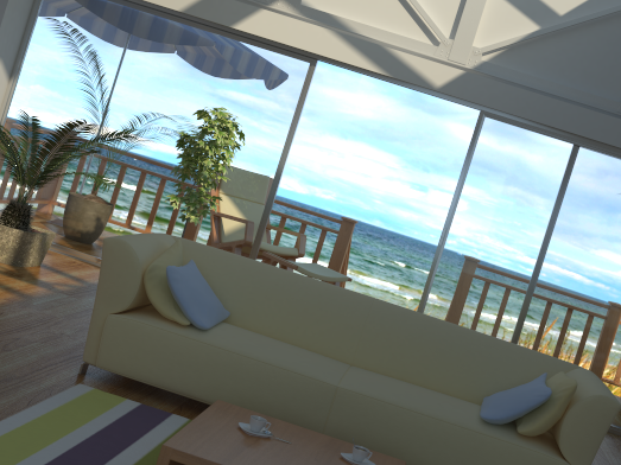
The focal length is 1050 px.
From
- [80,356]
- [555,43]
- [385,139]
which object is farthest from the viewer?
[385,139]

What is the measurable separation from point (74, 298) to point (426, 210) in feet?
27.2

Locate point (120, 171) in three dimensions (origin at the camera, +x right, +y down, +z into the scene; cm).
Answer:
(-143, -47, 810)

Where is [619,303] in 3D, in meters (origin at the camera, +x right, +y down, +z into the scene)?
(2.25, 0.52, 7.55)

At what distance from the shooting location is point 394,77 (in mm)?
7669

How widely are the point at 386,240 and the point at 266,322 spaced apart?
911cm

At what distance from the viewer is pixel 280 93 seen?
791 cm

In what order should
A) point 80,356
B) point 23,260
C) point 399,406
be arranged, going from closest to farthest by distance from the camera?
point 399,406 → point 80,356 → point 23,260

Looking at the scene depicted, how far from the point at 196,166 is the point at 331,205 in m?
7.21

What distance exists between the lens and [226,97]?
26.2ft

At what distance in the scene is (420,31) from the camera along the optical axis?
773cm

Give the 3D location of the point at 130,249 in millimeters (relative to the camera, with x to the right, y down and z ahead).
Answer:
(-809, 75, 4842)

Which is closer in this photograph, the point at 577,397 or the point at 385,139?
the point at 577,397

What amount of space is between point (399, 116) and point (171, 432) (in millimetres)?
10315

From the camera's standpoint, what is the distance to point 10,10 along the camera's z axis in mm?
7816

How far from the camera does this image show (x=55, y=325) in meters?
5.73

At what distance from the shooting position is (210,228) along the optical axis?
801 cm

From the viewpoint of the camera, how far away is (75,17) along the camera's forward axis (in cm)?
812

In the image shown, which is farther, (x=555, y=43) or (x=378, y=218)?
(x=378, y=218)

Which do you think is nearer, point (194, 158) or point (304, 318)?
point (304, 318)

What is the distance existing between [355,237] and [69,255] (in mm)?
6705

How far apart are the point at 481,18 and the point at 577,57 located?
77 centimetres

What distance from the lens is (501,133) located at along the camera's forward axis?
7.64 meters
